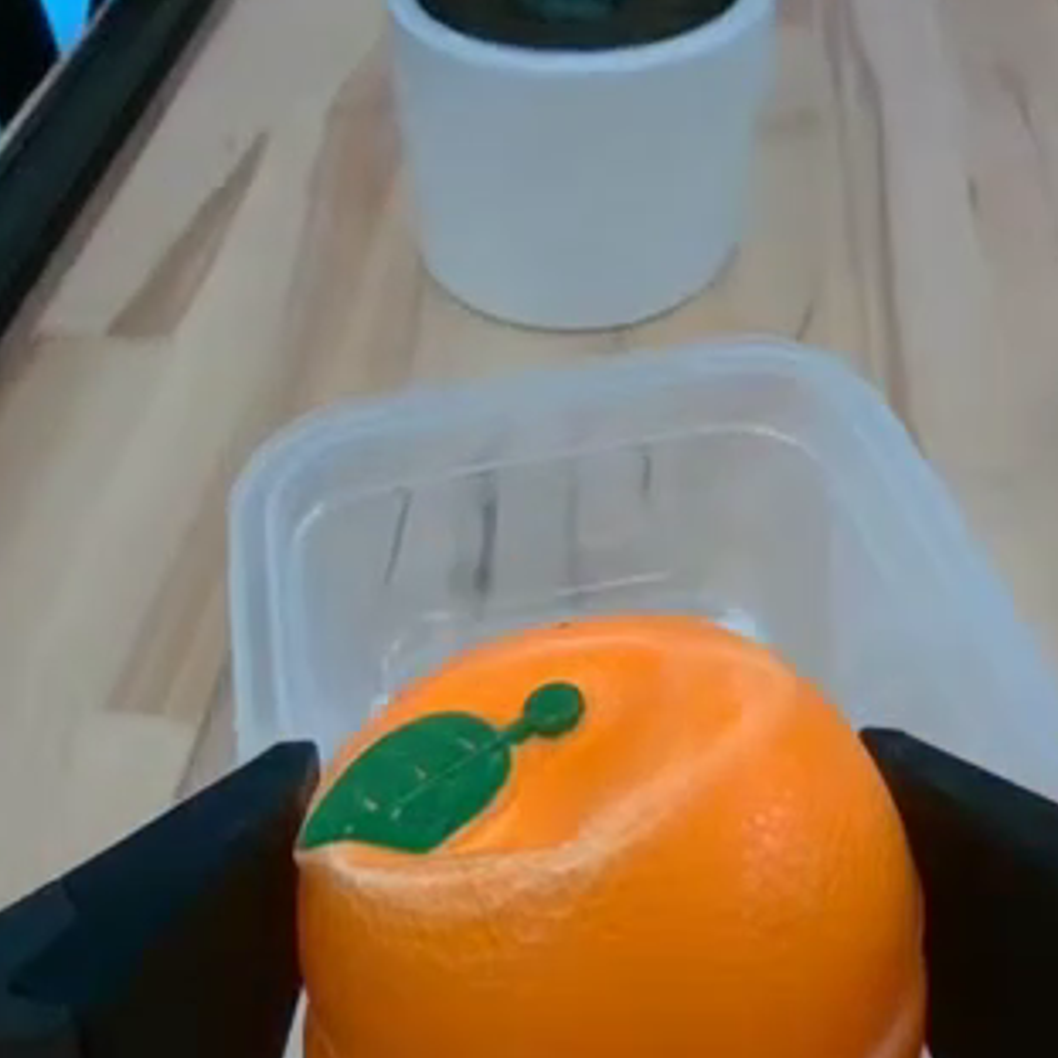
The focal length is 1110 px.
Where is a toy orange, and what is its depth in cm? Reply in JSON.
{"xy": [610, 903], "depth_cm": 7.4}
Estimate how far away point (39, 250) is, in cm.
31.9
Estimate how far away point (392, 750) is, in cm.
9.0
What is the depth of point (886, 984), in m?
0.079
